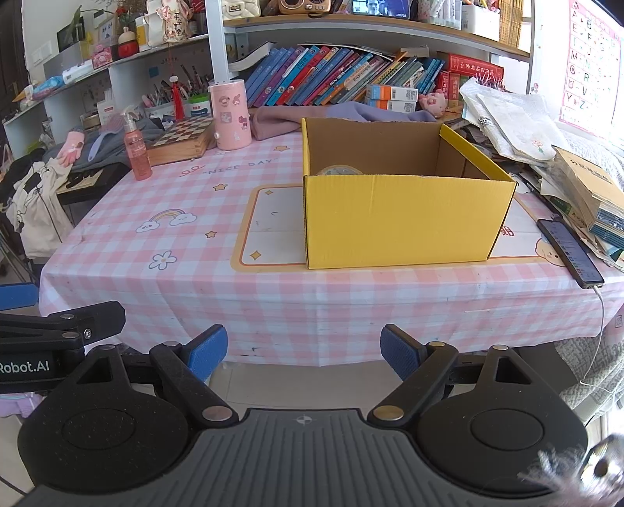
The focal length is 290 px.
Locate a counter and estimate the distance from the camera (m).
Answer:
[155, 281], 0.333 m

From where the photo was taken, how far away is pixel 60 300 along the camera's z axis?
38.9 centimetres

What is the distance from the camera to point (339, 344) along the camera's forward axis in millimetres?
391

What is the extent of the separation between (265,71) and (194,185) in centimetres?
47.5

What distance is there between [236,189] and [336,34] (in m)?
0.696

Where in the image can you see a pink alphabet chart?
(588, 66)

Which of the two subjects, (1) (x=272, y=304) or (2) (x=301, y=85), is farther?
(2) (x=301, y=85)

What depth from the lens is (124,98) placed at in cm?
76.8

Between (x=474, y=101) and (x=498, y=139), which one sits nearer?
(x=498, y=139)

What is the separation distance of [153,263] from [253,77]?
2.199ft

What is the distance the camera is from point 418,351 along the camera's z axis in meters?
0.092

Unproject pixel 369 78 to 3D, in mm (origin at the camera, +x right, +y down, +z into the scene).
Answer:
(199, -534, 723)

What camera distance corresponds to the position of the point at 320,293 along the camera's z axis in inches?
12.74

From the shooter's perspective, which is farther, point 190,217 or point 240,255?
point 190,217

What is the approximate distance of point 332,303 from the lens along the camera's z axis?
12.99 inches

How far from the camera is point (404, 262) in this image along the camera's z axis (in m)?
0.325

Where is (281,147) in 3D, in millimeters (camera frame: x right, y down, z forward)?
(-47, -256, 627)

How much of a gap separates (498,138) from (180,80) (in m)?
1.040

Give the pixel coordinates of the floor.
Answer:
(304, 383)

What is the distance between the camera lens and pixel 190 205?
0.456 m
